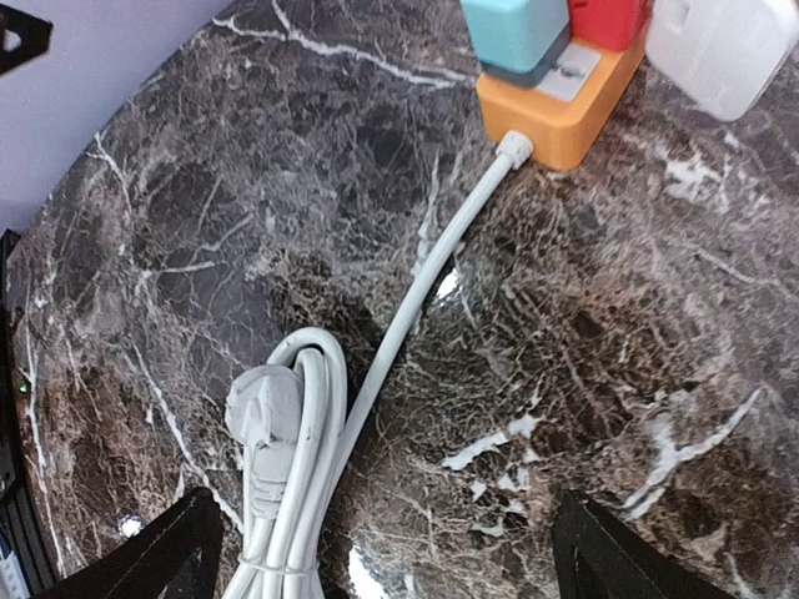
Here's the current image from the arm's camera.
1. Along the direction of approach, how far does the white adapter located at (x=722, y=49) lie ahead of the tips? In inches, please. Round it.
3 inches
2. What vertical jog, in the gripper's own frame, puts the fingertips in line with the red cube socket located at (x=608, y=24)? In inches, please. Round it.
up 5 inches
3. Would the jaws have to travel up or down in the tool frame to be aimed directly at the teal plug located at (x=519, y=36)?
up
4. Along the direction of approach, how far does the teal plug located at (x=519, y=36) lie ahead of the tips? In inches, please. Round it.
4 inches
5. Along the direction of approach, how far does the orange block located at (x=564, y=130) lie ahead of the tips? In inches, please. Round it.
4 inches
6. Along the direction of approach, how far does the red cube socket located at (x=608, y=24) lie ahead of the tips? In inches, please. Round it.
4 inches
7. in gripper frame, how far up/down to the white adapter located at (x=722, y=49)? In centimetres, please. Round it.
up 13 centimetres
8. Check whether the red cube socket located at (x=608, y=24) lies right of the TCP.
yes
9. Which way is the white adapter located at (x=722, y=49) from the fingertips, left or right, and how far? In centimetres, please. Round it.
right 12 centimetres
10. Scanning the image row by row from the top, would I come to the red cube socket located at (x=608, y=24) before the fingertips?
yes
